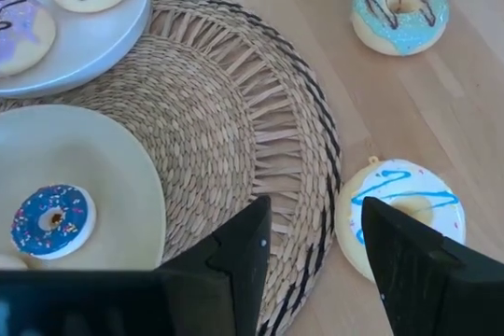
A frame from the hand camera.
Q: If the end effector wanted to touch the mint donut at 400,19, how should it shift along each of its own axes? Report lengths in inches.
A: 3.2 in to the right, 3.3 in up, 7.2 in forward
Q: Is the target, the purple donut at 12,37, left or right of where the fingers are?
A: Left
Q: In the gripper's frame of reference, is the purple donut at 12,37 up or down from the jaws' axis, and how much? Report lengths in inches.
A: 2.7 in up
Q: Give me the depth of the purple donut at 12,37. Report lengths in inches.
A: Roughly 9.5 in
